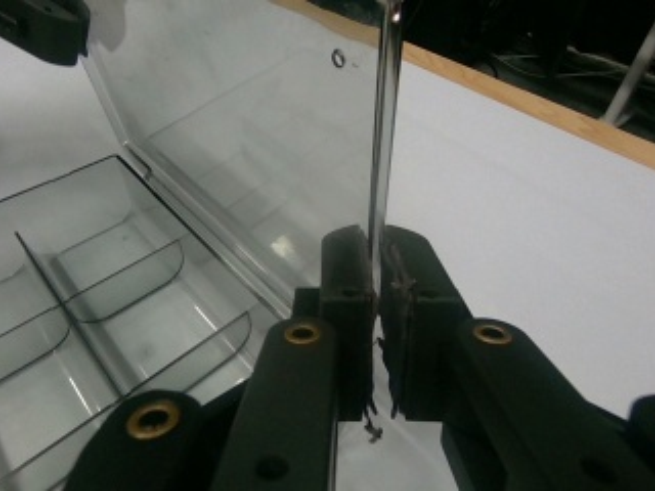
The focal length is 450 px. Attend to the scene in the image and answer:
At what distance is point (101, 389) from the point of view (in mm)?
191

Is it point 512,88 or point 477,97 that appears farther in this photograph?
point 512,88

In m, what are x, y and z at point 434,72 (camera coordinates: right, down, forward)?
(0.108, -0.174, 0.447)

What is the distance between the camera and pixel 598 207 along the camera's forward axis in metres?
0.29

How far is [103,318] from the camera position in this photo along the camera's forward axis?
0.22 m

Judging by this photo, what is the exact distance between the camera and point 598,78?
1.80 metres

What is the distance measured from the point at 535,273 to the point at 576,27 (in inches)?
75.96

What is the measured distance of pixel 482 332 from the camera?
2.87 inches

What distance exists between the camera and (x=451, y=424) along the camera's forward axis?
0.08m

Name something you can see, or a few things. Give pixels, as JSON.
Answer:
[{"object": "tray", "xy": [48, 307]}, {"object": "lid", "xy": [242, 131]}]

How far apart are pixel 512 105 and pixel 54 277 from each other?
15.30 inches

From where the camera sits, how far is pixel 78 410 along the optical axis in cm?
18.5

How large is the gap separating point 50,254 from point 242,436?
240 millimetres

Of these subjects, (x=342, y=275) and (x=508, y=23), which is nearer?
(x=342, y=275)

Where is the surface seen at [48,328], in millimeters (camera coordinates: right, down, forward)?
(-124, 37, 196)

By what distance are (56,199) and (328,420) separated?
22.4cm

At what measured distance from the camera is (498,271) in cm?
25.0

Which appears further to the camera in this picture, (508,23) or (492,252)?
(508,23)
